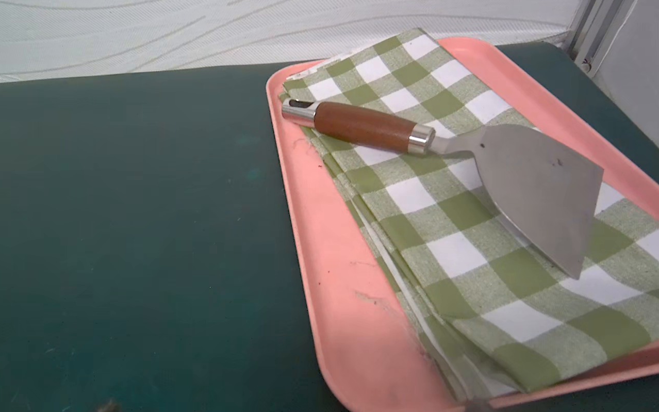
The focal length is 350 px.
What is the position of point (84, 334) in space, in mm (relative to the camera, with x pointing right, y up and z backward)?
(-144, -70, -182)

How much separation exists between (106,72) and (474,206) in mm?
452

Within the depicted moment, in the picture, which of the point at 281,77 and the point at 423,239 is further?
the point at 281,77

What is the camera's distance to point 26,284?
0.667 ft

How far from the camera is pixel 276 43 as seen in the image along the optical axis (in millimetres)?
409

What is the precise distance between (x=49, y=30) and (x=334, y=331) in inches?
18.38

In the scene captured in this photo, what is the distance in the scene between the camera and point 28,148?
0.990 ft

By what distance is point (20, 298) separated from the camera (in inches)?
7.72

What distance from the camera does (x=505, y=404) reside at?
165mm

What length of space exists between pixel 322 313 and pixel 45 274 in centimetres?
18.9

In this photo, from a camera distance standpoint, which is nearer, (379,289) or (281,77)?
(379,289)

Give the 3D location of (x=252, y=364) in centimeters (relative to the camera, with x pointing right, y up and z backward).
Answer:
(-4.1, -7.9, -17.6)

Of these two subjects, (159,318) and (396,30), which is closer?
(159,318)

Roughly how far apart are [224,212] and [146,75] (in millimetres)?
254

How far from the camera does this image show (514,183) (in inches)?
9.10

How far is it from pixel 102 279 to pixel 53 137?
19.6 centimetres

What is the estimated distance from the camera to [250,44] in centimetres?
40.9

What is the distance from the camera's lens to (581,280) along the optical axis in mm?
200

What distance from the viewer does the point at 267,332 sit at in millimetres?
189

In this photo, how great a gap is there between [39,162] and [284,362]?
11.42 inches

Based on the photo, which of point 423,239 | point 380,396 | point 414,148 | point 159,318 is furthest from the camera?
point 414,148

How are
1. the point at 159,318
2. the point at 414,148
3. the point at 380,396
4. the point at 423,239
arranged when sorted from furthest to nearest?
the point at 414,148 → the point at 423,239 → the point at 159,318 → the point at 380,396

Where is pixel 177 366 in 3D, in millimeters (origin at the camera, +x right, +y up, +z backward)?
(-82, -81, -173)
